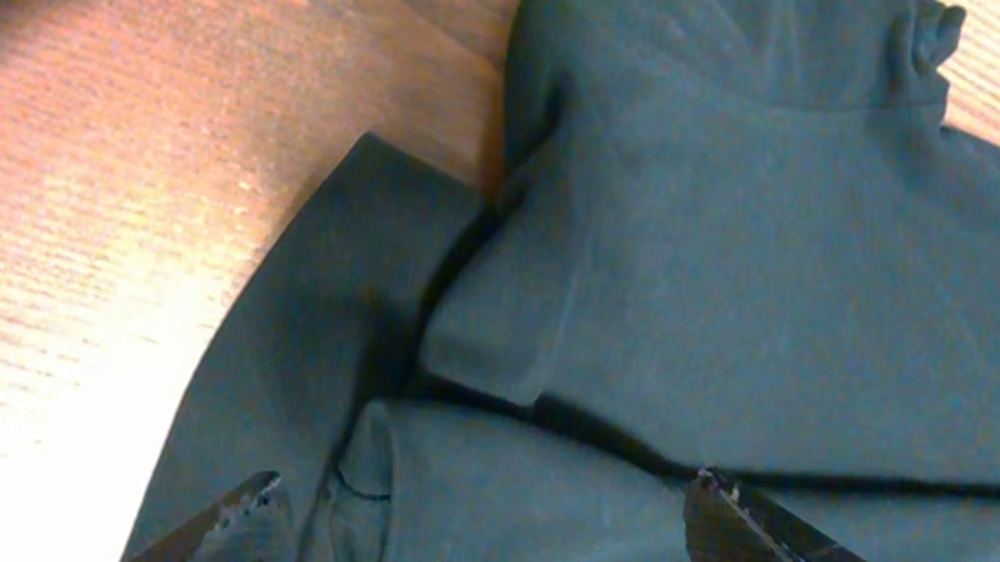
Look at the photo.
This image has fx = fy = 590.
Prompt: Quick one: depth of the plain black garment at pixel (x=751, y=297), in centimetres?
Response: The depth is 24.7 centimeters.

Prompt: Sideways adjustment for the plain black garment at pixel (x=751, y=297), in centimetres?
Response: 11.0 centimeters to the right to line up with the plain black garment at pixel (x=751, y=297).

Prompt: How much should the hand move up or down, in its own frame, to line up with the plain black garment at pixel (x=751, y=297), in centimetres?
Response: The up/down offset of the plain black garment at pixel (x=751, y=297) from the tool axis, in the gripper's frame, is 3.8 centimeters down.

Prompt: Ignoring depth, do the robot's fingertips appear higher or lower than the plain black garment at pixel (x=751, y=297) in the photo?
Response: In the photo, the robot's fingertips appear lower than the plain black garment at pixel (x=751, y=297).

